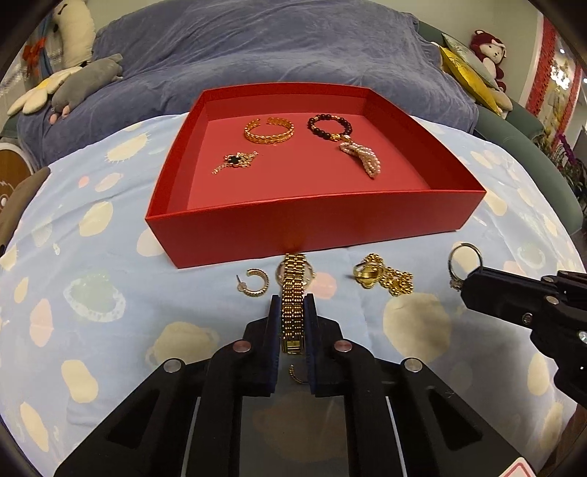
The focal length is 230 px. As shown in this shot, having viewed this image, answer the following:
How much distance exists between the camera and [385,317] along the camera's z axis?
0.126m

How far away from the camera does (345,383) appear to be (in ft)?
0.211

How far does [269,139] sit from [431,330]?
0.233m

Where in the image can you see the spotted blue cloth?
(92, 330)

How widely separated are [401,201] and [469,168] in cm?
26.6

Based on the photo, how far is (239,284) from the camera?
5.23 inches

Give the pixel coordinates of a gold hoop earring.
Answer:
[252, 283]

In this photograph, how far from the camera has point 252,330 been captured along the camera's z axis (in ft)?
0.301

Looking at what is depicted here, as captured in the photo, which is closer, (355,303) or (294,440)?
(294,440)

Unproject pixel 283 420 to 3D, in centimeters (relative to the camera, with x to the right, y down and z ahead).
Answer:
(-0.6, 8.6, 8.9)

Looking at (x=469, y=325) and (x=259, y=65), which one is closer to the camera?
(x=469, y=325)

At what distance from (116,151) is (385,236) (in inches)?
13.54

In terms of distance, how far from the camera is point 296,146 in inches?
9.04

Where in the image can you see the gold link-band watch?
(292, 294)

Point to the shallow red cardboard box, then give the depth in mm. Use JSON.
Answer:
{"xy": [316, 228], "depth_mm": 131}

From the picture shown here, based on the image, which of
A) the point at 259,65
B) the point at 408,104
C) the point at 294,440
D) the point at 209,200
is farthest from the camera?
the point at 408,104

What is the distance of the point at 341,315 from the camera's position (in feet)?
0.414

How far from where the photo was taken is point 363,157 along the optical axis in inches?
8.21

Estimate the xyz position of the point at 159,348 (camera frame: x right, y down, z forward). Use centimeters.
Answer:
(-7.7, 5.8, 10.4)

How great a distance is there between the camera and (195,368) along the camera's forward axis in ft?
0.228

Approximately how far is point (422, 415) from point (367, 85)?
0.902 m
